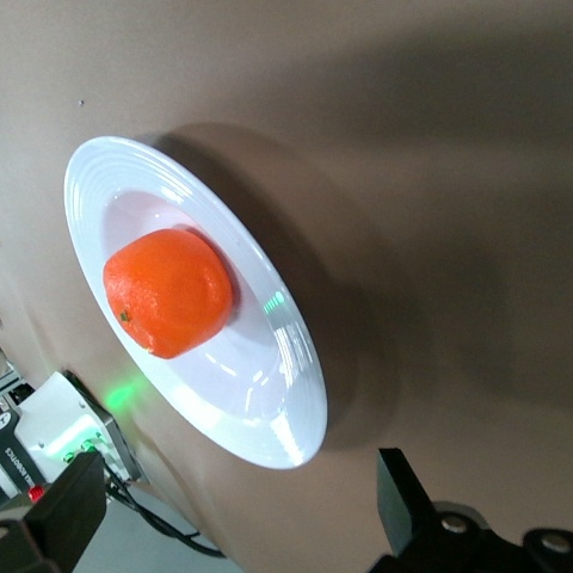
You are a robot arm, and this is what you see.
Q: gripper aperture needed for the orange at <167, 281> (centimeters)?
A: The real-world width of the orange at <167, 281> is close to 6.6 centimeters.
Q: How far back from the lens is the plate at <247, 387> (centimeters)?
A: The depth of the plate at <247, 387> is 29.1 centimeters.
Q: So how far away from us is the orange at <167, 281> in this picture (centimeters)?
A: Relative to the camera, the orange at <167, 281> sits at a depth of 23.6 centimeters.
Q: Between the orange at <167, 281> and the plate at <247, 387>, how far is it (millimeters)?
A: Measured in 3D, the distance from the plate at <247, 387> to the orange at <167, 281> is 94 millimeters.
